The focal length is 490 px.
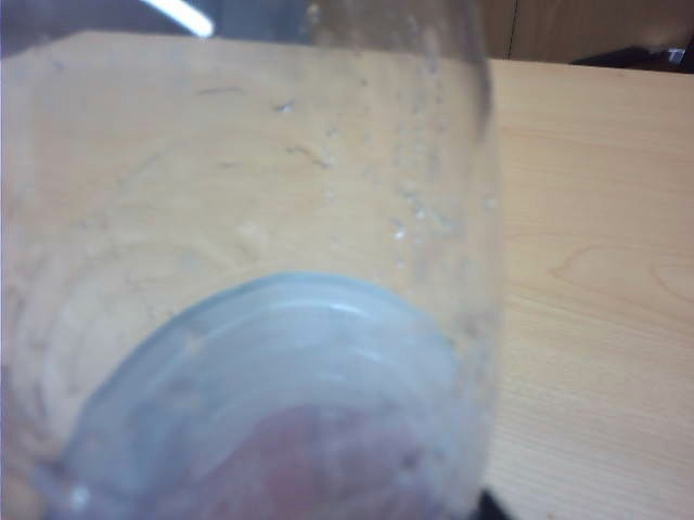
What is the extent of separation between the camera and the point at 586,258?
304 millimetres

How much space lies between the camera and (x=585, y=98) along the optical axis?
0.510m

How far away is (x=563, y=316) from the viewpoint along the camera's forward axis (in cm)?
26.4

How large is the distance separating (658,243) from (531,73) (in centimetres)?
32.6

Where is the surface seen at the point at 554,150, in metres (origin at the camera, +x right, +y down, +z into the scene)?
(0.171, -0.092, 0.420)

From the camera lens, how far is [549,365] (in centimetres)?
23.8

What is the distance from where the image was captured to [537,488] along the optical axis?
19.1 centimetres

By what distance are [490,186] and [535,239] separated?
6.8 centimetres

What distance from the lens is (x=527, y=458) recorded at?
201 millimetres

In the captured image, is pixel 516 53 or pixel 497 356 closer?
pixel 497 356

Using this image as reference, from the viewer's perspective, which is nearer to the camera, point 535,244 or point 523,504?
point 523,504

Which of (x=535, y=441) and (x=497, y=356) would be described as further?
(x=497, y=356)

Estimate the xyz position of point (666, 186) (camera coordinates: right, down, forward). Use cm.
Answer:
(23.4, -5.3, 37.0)

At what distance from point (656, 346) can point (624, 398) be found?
0.140ft

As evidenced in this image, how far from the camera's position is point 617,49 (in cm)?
110.5

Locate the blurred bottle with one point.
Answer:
(271, 325)

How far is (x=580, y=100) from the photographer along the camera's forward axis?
50.5cm
